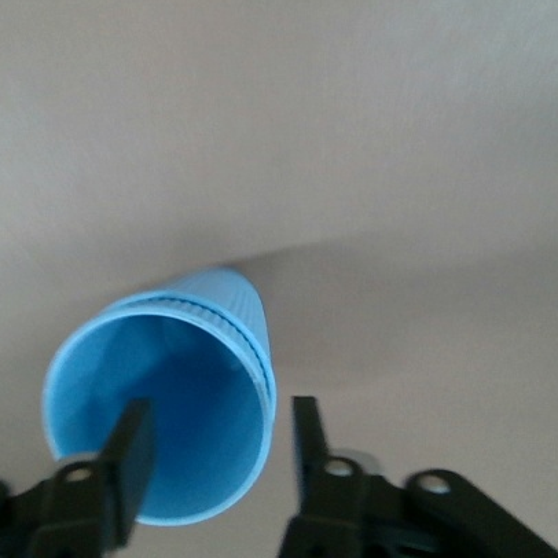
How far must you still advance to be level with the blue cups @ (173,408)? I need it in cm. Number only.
7.7
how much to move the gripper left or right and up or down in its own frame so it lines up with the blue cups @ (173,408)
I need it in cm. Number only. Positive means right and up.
-2.6, -3.1
